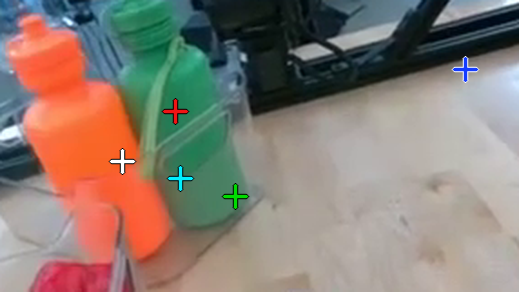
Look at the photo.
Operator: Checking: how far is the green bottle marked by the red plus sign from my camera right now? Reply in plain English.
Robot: It's 43.0 cm away.
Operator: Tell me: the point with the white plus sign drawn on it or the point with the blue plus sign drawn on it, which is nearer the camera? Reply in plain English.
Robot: Should be the point with the white plus sign drawn on it.
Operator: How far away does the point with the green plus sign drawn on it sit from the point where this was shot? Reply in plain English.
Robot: 48.2 cm or so.
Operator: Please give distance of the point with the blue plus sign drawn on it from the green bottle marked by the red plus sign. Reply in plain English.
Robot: About 35.0 cm apart.
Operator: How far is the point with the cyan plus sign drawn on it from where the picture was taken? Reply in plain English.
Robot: Looks like 44.8 cm.
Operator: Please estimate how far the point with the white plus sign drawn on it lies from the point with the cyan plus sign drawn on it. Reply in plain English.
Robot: Looks like 4.5 cm.
